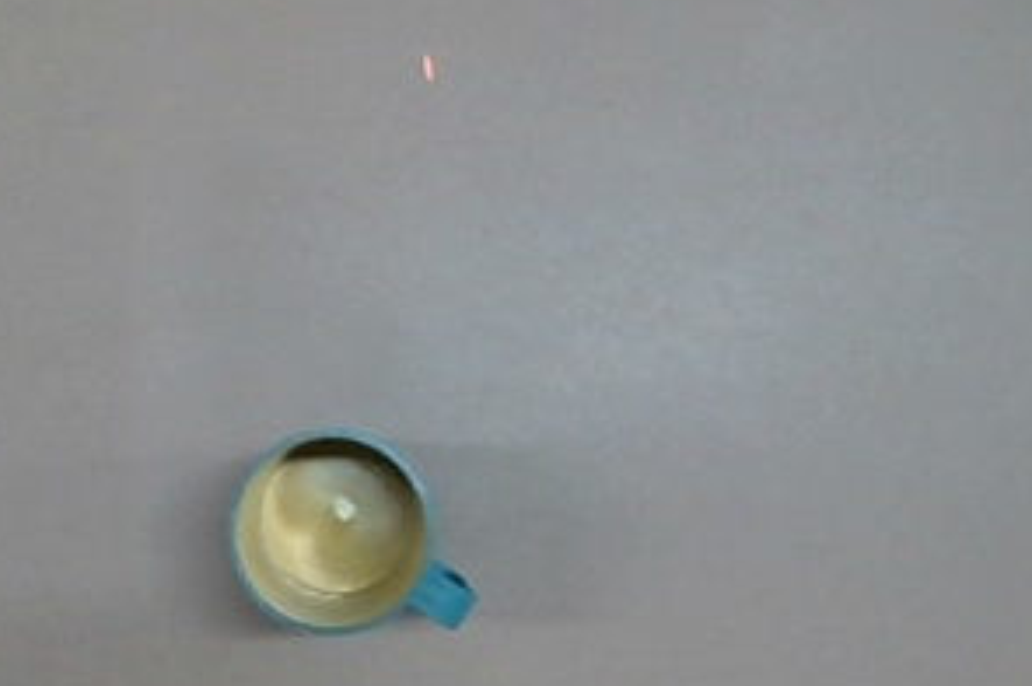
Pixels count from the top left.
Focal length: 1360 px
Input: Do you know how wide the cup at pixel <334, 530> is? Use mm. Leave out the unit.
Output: 90
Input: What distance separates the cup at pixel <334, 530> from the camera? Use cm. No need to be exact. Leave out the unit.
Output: 62
